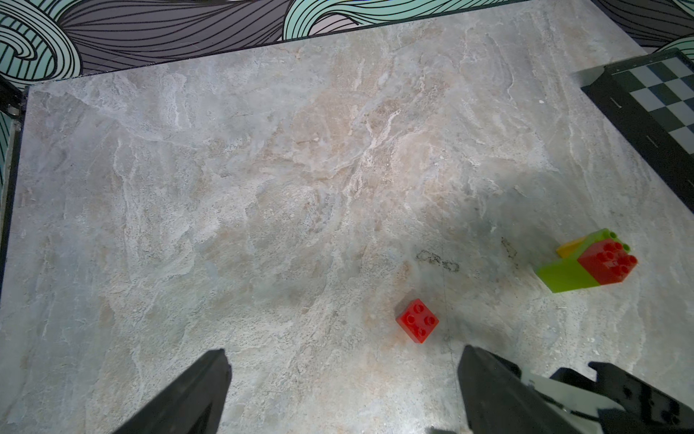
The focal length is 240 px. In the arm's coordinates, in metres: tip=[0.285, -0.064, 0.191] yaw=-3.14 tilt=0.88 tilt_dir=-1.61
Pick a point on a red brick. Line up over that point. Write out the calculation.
Red brick: pixel (418, 320)
Going straight down, the gripper lands at: (334, 343)
Gap right in the picture ≈ 0.092 m
Gap up in the picture ≈ 0.021 m
Picture right, in the arm's axes = (cos(yaw), sin(yaw)) = (cos(-3.14), sin(-3.14)) = (-1.000, -0.002)
Picture up, in the arm's axes = (-sin(yaw), cos(yaw)) = (0.002, -1.000)
Move = gap right × picture right + gap up × picture up = 0.092 × (-1.000, -0.002) + 0.021 × (0.002, -1.000) = (-0.092, -0.021) m
Goal = tip + move = (0.285, -0.064) + (-0.092, -0.021) = (0.193, -0.085) m
Length of the move = √((-0.092)² + (-0.021)²) = 0.094 m
Lined up before moving (within 0.02 m)? 0.094 ≥ 0.02, so no
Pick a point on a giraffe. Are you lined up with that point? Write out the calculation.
Giraffe: pixel (586, 263)
Going straight down, the gripper lands at: (334, 343)
Gap right in the picture ≈ 0.265 m
Gap up in the picture ≈ 0.073 m
Picture right, in the arm's axes = (cos(yaw), sin(yaw)) = (cos(-3.14), sin(-3.14)) = (-1.000, -0.002)
Picture up, in the arm's axes = (-sin(yaw), cos(yaw)) = (0.002, -1.000)
Move = gap right × picture right + gap up × picture up = 0.265 × (-1.000, -0.002) + 0.073 × (0.002, -1.000) = (-0.265, -0.074) m
Goal = tip + move = (0.285, -0.064) + (-0.265, -0.074) = (0.020, -0.138) m
Length of the move = √((-0.265)² + (-0.074)²) = 0.275 m
Lined up (within 0.02 m)? 0.275 ≥ 0.02, so no
